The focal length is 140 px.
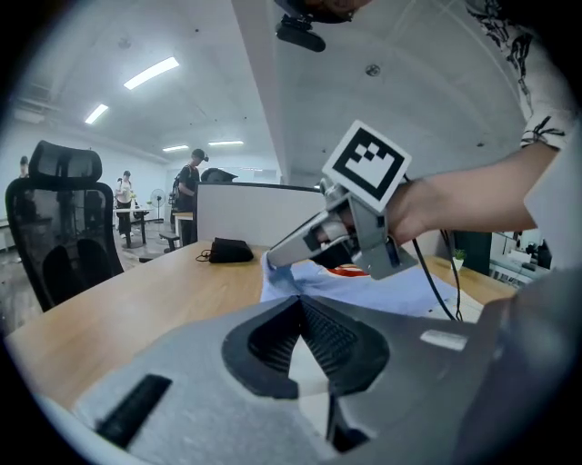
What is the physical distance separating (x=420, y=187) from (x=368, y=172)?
0.213ft

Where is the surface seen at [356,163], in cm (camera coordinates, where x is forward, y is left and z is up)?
(10.6, -5.3, 5.7)

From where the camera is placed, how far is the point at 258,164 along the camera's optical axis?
4.697 meters

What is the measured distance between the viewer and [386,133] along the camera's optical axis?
10.125 ft

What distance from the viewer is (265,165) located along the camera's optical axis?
185.84 inches

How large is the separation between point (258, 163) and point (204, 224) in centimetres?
491.5

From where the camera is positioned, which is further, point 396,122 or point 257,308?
point 396,122

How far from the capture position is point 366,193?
10.6 centimetres

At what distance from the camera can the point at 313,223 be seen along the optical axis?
0.442 ft

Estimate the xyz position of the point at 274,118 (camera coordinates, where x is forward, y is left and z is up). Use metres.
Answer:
(1.582, 0.291, 1.536)

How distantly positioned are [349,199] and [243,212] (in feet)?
1.584

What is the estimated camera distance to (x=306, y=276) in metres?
0.297

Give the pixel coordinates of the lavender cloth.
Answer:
(383,284)

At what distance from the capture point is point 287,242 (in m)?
0.153

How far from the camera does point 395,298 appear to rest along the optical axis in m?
0.212

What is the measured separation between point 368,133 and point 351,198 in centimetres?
6.6

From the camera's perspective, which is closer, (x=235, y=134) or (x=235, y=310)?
(x=235, y=310)

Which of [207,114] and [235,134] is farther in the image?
[235,134]
